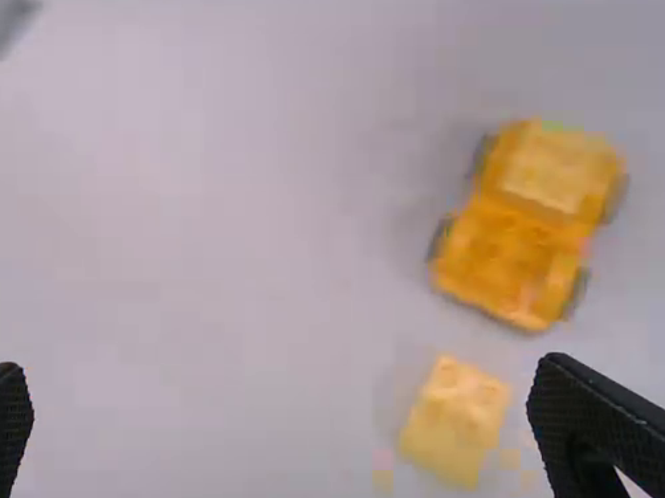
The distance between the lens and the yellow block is 212 mm.
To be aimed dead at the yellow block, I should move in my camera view down.
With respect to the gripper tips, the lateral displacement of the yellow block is 73 mm right.
